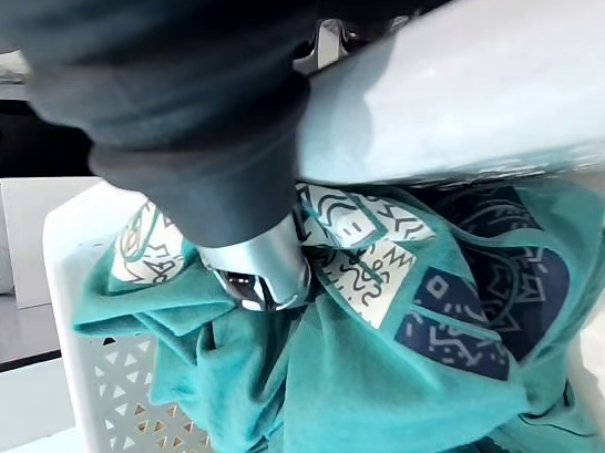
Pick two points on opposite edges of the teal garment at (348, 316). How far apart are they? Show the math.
Physical size ≈ 17.5 cm
Edges: (75, 316), (585, 316)
Size in the image = 585 - 75 = 510 px
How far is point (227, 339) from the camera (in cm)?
10.4
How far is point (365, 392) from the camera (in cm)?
8.4
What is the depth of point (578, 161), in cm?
8.3
